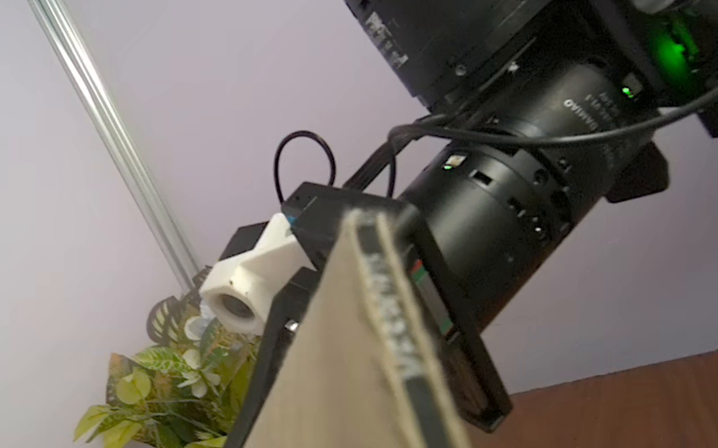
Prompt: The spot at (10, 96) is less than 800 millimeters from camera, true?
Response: yes

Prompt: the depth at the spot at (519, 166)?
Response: 22.1 centimeters

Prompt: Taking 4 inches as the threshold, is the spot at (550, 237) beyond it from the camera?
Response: yes

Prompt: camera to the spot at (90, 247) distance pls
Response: 65.1 centimeters

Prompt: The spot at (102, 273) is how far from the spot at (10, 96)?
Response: 21.7 centimeters

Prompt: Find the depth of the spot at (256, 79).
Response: 67.6 centimeters

